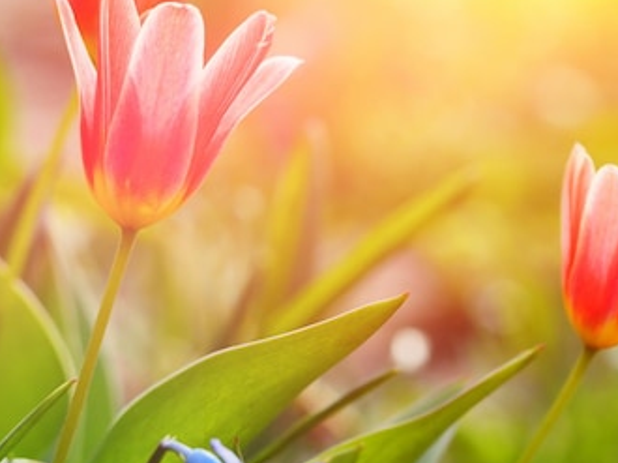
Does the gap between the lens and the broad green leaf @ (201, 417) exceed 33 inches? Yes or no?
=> no
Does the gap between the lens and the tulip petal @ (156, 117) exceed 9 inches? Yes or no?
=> yes
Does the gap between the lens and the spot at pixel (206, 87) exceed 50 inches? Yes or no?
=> no
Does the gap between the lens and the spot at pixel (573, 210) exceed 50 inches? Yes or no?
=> no
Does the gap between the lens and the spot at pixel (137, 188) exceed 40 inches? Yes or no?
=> no
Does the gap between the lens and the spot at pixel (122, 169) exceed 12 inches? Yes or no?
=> yes
